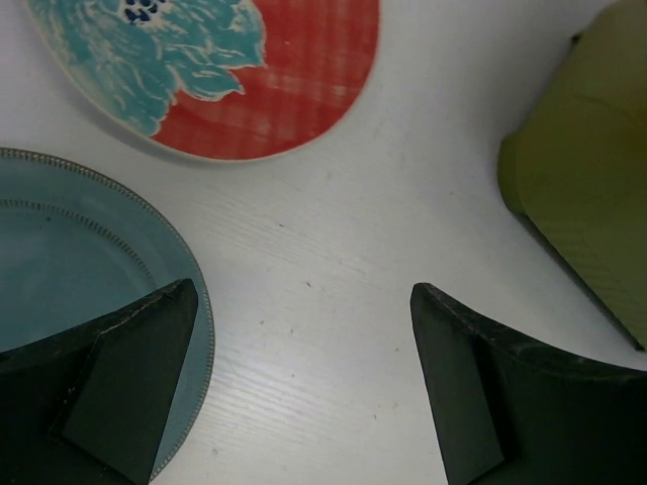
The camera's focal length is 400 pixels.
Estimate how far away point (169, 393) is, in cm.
12.5
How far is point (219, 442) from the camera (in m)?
0.271
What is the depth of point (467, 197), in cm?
34.0
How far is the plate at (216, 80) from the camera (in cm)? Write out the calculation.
Physical size ~ 17.8 cm
Opposite edges: (73, 80), (366, 80)
Size in the image = 366 - 73 = 293 px
Distance = focal length * physical size / size in the image = 400 * 17.8 / 293 = 24.3 cm
